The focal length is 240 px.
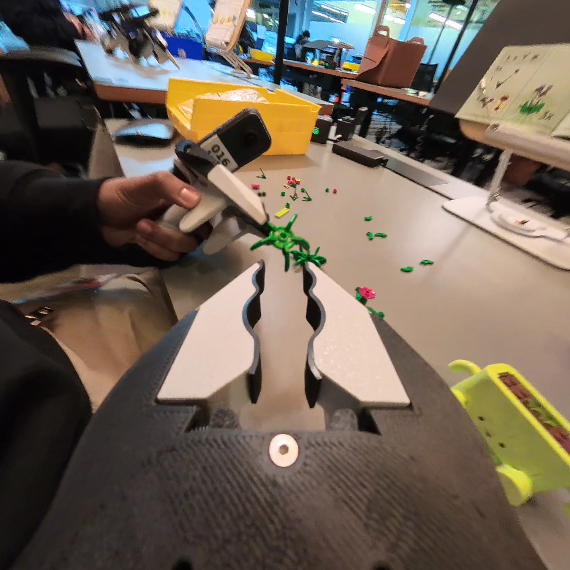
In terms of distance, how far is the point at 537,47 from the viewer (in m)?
0.349

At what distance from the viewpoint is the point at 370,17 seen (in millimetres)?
4980

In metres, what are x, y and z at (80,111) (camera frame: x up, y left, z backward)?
(0.667, 0.788, -0.920)

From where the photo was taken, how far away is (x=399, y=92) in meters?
1.633

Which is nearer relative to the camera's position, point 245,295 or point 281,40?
point 245,295

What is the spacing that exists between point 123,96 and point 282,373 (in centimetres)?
78.4

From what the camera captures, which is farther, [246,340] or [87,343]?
[87,343]

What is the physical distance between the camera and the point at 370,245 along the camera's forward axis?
1.120 feet

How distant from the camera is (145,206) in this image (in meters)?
0.211

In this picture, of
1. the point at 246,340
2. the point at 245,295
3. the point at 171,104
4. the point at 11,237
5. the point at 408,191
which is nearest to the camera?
the point at 246,340

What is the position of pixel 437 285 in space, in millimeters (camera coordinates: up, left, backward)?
(-1, -189, -296)

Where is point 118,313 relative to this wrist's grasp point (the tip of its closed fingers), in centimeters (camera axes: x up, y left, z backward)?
(-4.4, 17.2, -9.4)

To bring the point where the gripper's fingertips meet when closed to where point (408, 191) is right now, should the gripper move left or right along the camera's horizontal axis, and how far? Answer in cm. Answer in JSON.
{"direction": "right", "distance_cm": 27.0}

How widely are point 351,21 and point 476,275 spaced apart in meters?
7.267

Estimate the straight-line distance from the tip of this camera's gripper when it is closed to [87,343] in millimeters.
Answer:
206

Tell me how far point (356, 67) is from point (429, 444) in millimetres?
5227

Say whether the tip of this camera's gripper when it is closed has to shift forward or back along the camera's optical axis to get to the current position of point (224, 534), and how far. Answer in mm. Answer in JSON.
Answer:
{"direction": "back", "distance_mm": 113}

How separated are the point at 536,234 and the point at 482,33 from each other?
1.157 ft

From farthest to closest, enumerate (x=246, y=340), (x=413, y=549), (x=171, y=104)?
(x=171, y=104) > (x=246, y=340) > (x=413, y=549)

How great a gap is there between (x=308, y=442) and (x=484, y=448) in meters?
0.041

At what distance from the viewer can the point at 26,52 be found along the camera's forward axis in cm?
64.4

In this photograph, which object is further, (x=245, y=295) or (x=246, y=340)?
(x=245, y=295)

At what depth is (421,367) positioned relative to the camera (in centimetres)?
7.2

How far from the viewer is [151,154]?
467mm

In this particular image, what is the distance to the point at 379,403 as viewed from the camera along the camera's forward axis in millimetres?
63

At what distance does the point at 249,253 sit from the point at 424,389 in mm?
250

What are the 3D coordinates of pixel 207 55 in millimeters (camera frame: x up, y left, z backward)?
(2415, 815, -2519)
